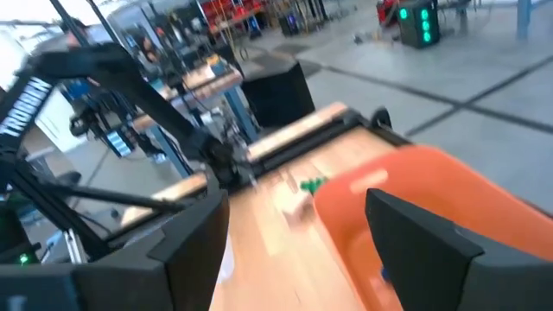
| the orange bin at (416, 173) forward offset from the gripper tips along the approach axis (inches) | 10 |
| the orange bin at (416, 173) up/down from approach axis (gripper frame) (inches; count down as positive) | 4 |
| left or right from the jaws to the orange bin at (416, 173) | right |
